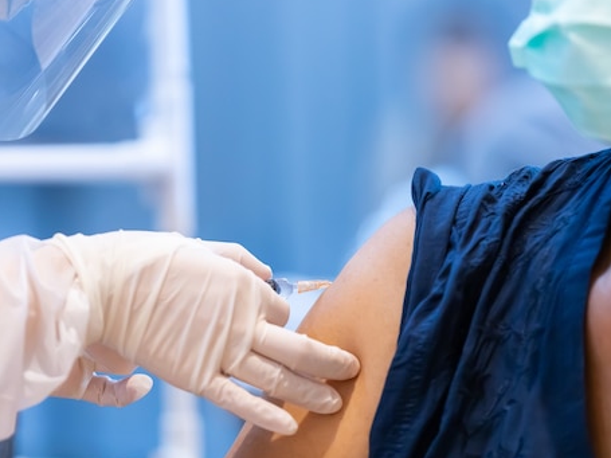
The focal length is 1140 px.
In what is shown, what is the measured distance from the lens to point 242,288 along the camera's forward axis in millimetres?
1175

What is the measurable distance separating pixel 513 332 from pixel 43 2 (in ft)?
2.14

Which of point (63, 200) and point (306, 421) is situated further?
point (63, 200)

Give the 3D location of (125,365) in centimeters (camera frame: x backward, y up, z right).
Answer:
(-130, -16, -21)

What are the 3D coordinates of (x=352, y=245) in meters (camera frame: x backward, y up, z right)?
(-3.61, -0.05, 0.15)

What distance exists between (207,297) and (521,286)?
1.14 ft

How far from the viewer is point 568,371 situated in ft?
3.90

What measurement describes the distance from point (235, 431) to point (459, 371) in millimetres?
2066

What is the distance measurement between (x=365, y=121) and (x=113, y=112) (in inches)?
46.7

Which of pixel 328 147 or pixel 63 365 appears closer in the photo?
pixel 63 365

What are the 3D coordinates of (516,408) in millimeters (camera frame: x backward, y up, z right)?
(-1193, -189, 221)

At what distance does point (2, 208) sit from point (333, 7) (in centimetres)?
132

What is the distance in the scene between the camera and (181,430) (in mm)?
2278

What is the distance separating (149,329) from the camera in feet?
3.81

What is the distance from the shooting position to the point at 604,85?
41.8 inches

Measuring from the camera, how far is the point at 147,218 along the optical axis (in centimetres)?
301

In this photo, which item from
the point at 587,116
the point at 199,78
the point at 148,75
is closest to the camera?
the point at 587,116

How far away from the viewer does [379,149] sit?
12.1ft

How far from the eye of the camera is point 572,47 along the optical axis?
107 centimetres

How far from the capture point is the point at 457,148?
3795 millimetres

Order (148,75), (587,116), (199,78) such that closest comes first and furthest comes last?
(587,116) < (148,75) < (199,78)

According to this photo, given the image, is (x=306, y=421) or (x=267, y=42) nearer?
(x=306, y=421)

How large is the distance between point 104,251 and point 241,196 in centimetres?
221
